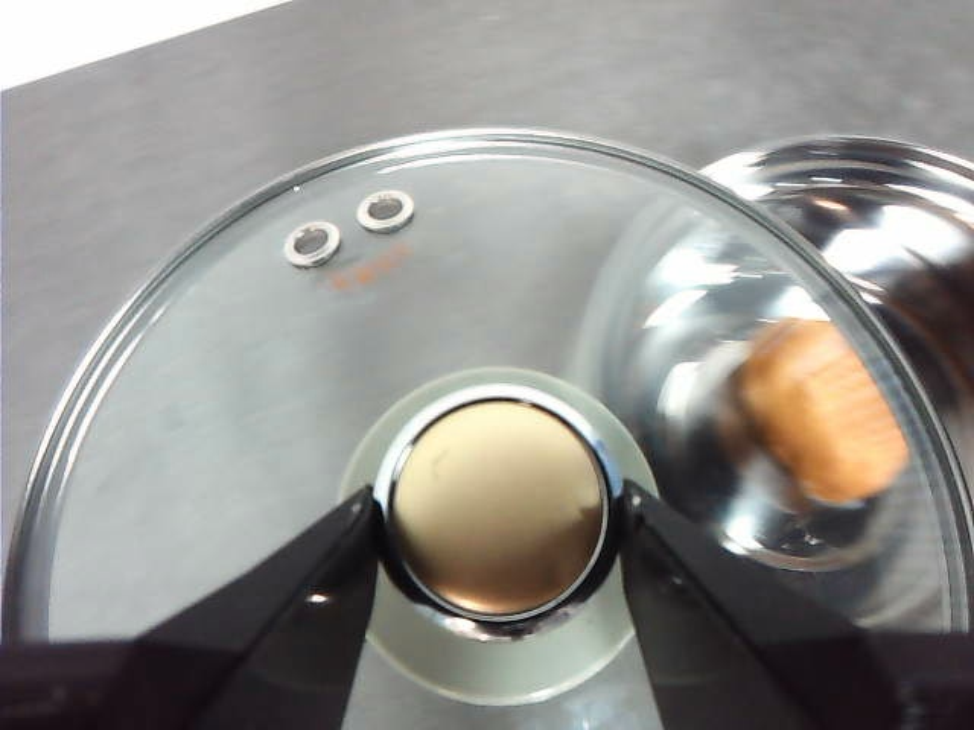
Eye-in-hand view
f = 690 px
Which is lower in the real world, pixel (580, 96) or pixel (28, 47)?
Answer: Pixel (580, 96)
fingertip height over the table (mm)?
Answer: 264 millimeters
